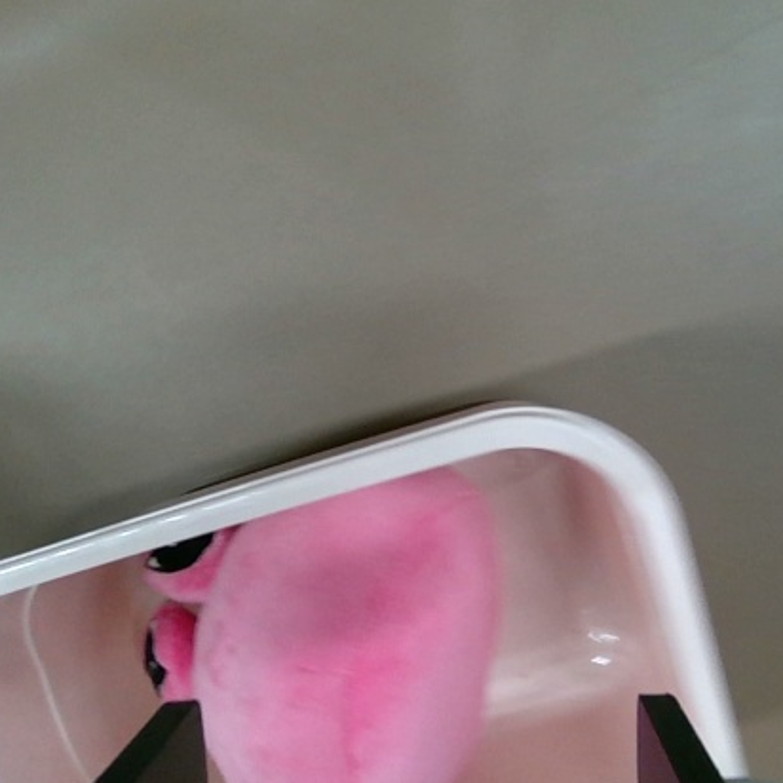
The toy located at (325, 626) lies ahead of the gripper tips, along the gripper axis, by 12.6 cm.
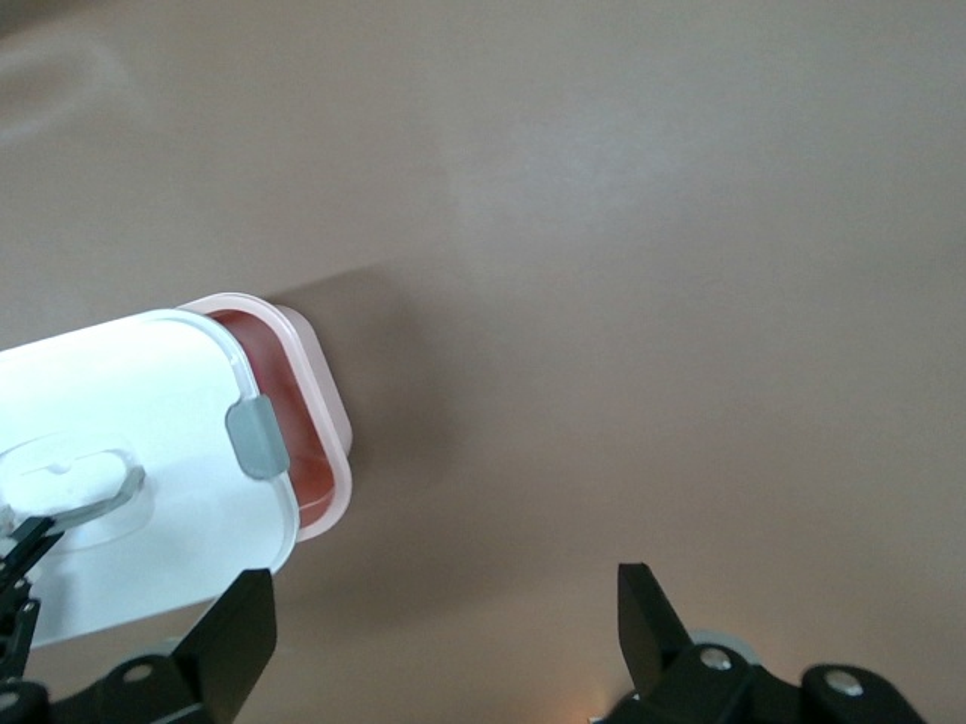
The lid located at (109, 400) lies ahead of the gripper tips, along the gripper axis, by 31.1 cm.
